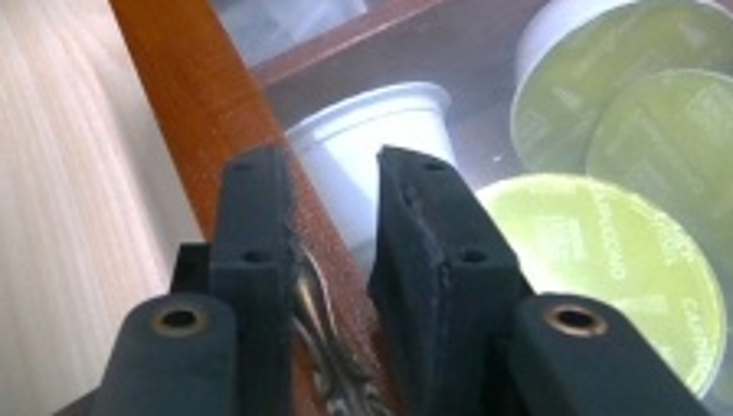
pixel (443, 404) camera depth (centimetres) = 8.2
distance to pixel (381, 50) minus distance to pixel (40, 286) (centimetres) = -4.3
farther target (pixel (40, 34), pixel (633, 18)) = pixel (40, 34)
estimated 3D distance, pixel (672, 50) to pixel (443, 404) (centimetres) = 10.8
